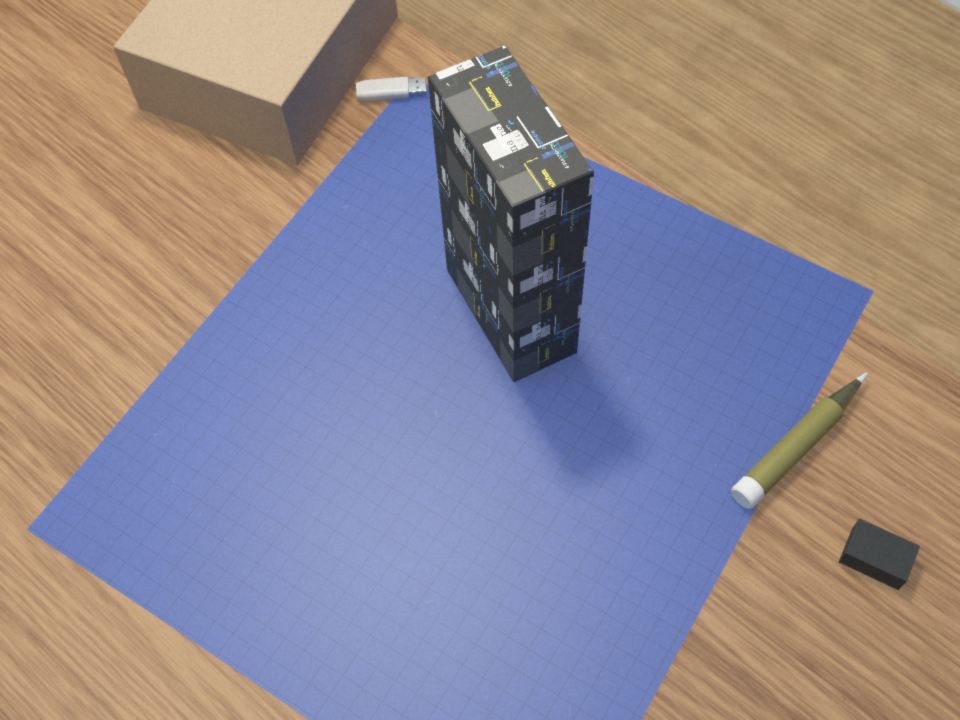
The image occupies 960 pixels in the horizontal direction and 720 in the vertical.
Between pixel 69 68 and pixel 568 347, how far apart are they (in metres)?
0.42

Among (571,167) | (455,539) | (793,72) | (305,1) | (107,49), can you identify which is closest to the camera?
(571,167)

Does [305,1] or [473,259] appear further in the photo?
[305,1]

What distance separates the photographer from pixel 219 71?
72.5cm

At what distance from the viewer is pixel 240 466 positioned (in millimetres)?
658

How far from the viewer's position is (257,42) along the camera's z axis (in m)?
0.74

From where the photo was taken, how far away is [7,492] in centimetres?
65.5

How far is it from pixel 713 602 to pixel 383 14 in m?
0.46

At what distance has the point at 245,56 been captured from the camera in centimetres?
73.0

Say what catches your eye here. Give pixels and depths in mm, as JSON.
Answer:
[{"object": "marker", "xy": [794, 445], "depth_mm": 637}, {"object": "block", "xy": [879, 554], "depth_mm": 606}]

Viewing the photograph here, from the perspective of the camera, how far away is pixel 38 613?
2.034 feet

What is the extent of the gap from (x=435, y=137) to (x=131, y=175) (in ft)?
0.88

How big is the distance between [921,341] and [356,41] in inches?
35.40

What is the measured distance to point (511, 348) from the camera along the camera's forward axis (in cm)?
64.6

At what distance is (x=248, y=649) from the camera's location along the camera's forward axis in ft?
1.99

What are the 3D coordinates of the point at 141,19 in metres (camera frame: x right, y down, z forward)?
(-0.224, -0.225, 0.749)

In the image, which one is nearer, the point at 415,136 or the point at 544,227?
the point at 544,227

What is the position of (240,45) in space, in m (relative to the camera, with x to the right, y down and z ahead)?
(-0.155, -0.204, 0.735)
